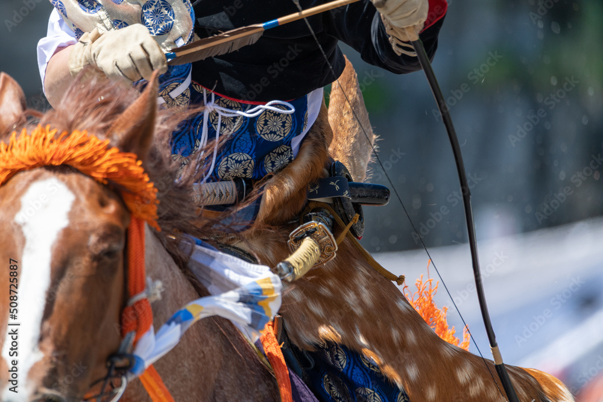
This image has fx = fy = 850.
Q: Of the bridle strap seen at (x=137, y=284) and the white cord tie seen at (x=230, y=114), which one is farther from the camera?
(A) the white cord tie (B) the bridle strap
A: (A) the white cord tie
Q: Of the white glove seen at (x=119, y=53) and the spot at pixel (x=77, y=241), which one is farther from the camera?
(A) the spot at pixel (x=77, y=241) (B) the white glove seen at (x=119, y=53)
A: (B) the white glove seen at (x=119, y=53)
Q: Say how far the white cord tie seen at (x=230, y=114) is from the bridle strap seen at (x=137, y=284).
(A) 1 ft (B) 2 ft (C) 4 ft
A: (B) 2 ft
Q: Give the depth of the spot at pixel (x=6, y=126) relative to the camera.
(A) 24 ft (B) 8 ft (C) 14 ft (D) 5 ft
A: (D) 5 ft
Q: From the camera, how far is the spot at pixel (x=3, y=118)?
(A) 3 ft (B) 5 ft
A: (B) 5 ft
